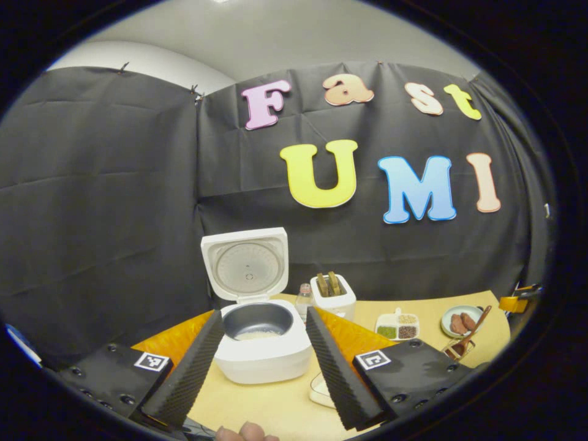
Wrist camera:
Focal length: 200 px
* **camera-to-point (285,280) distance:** 62.8 centimetres
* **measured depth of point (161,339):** 7.3 centimetres
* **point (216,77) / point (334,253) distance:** 283.9 centimetres
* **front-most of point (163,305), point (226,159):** point (163,305)
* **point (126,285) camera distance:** 57.3 centimetres
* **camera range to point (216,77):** 183.4 centimetres
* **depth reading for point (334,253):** 89.5 centimetres
